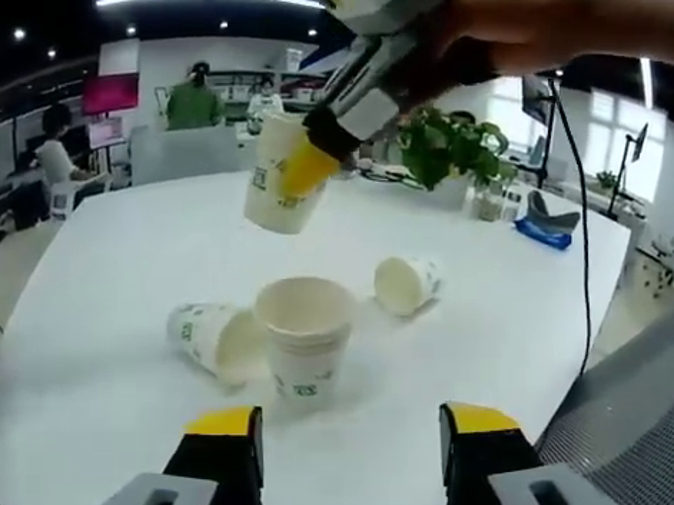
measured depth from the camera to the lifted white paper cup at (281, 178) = 205 millimetres
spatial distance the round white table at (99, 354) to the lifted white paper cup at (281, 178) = 294 millimetres
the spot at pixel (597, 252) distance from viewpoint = 686 millimetres
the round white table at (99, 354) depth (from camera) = 256 millimetres
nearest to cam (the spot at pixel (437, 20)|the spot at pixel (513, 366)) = the spot at pixel (437, 20)
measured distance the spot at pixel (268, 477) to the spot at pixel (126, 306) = 301 millimetres
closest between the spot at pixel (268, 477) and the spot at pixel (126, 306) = the spot at pixel (268, 477)
